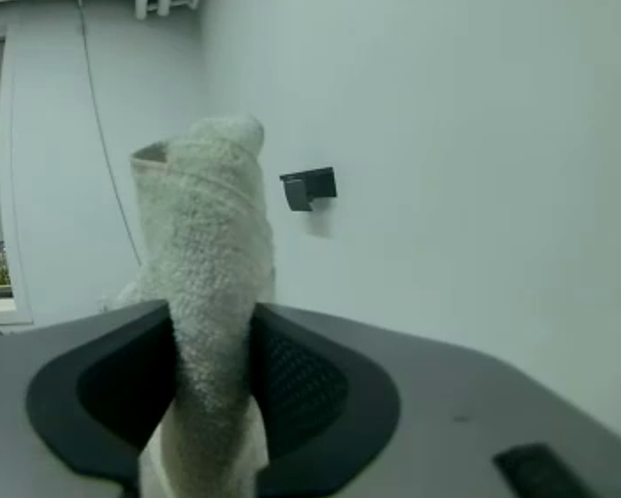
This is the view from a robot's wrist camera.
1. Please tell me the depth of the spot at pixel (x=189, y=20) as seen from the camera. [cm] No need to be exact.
Close to 148 cm.
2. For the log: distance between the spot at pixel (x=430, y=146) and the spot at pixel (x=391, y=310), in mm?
Straight line: 487 mm.
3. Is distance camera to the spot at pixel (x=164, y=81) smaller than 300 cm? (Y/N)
Y
